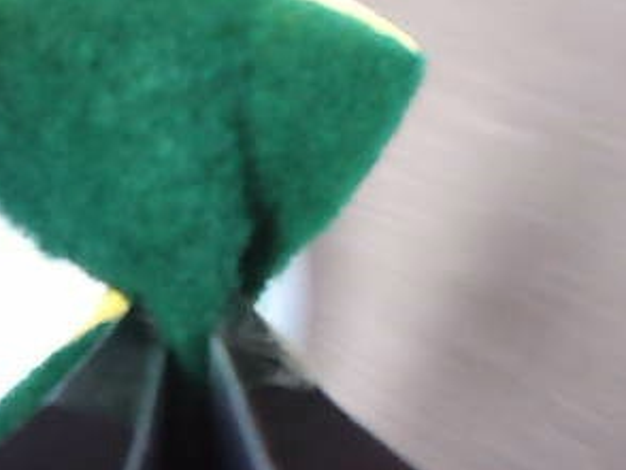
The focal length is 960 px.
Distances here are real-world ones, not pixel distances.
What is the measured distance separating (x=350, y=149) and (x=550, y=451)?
0.259 meters

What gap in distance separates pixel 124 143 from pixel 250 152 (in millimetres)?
16

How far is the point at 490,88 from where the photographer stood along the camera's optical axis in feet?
1.384

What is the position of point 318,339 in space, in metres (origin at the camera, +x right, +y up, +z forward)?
(0.002, -0.039, 0.368)

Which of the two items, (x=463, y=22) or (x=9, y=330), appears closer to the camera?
(x=9, y=330)

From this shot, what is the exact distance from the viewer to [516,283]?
382mm

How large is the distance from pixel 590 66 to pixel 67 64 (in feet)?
1.158

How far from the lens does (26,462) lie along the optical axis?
84 mm

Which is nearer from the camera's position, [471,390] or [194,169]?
[194,169]

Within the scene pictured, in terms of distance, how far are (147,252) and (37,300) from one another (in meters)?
0.260

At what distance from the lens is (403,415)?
1.171 feet

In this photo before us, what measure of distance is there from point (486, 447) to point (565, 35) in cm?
18.9

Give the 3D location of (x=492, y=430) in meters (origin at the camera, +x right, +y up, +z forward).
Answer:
(0.062, -0.067, 0.357)

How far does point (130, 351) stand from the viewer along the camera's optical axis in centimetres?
10.8

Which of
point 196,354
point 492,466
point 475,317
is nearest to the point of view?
point 196,354

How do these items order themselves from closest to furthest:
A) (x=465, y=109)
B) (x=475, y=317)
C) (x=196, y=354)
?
(x=196, y=354), (x=475, y=317), (x=465, y=109)

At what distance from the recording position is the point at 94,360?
105mm

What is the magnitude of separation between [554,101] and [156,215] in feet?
1.093

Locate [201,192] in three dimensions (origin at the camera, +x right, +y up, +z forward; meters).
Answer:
(-0.013, 0.005, 0.116)

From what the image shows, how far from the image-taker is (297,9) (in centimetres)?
11.8

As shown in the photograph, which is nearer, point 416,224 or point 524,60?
point 416,224

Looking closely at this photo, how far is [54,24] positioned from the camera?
11.4 centimetres

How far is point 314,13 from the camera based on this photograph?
11.9cm
